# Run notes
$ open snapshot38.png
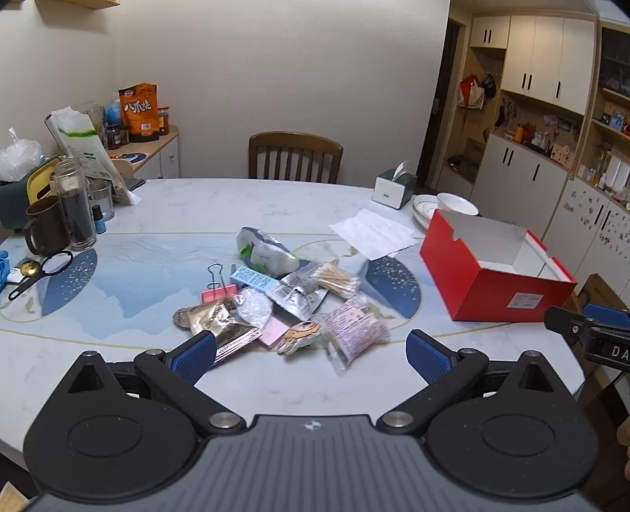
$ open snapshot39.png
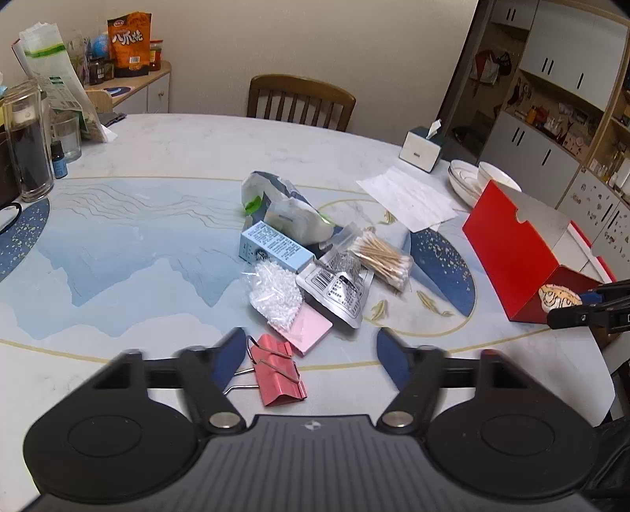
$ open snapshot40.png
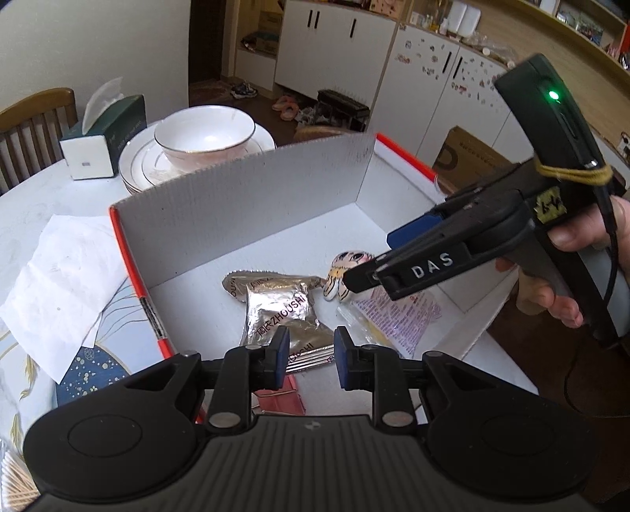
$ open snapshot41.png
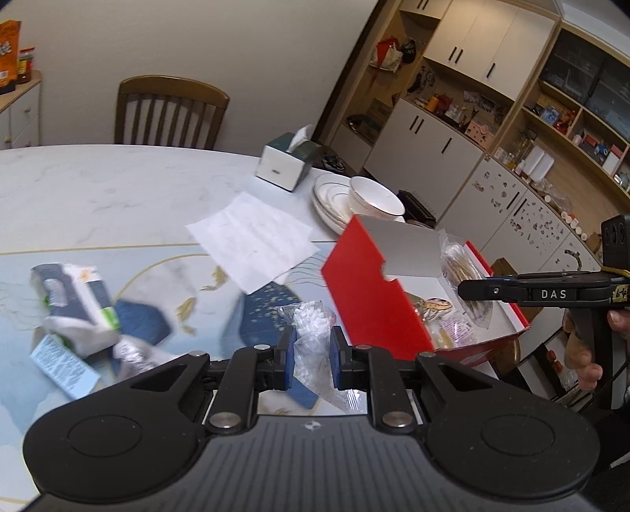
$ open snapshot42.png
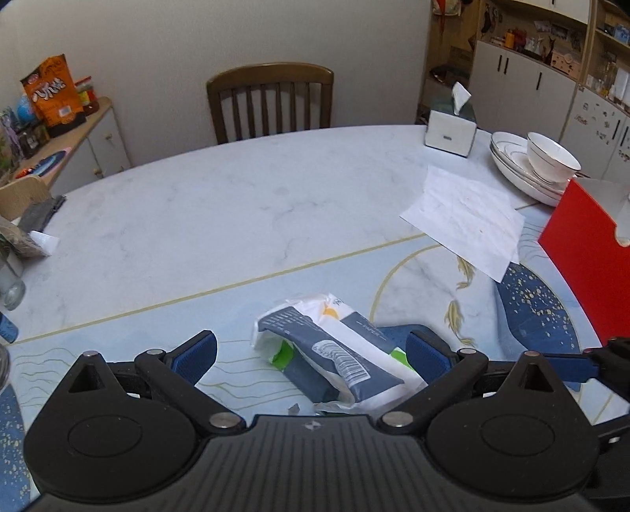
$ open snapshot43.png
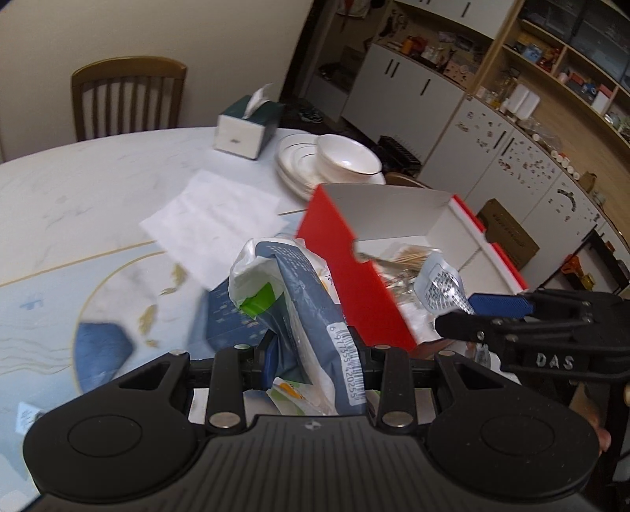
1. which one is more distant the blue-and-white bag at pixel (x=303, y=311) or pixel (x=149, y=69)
Pixel (x=149, y=69)
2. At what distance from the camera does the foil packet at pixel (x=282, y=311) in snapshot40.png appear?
9 inches
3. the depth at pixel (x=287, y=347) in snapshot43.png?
5 inches
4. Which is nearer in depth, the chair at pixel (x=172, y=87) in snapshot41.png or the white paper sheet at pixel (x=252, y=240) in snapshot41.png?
The white paper sheet
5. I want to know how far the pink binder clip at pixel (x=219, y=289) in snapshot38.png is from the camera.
16 inches
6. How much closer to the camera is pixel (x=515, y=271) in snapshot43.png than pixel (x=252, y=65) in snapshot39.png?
26 inches
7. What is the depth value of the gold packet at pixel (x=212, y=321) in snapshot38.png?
13 inches
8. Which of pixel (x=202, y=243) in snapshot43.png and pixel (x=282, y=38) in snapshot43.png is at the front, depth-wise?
Pixel (x=202, y=243) in snapshot43.png
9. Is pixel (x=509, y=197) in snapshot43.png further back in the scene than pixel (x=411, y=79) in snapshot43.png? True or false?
False
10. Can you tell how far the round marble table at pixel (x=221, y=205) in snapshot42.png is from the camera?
14 inches
